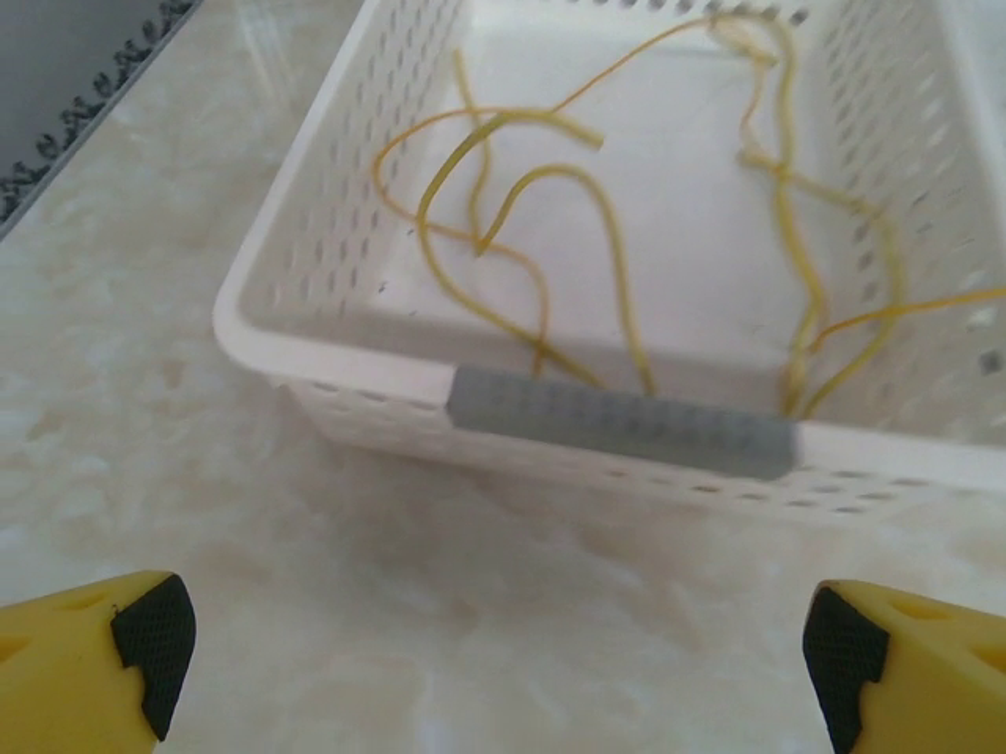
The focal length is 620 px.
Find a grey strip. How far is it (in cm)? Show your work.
Pixel: (720, 440)
Endpoints: (449, 396), (796, 454)
Size in pixels = √((796 − 449)² + (454 − 396)²) = 352 px
True size ≈ 7.9 cm
Depth = focal length × true size ÷ size in pixels = 620 × 7.9 ÷ 352 = 13.9 cm
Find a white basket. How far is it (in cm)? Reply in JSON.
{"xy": [330, 305], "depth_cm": 21.6}
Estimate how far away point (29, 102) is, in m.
0.337
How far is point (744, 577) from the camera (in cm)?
20.4
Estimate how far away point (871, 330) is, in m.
0.228
